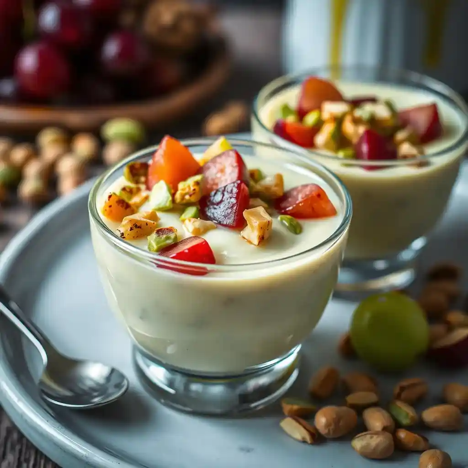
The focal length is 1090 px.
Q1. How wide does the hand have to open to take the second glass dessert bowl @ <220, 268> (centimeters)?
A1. 8.2

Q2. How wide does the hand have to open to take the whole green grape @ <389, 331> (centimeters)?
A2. 2.6

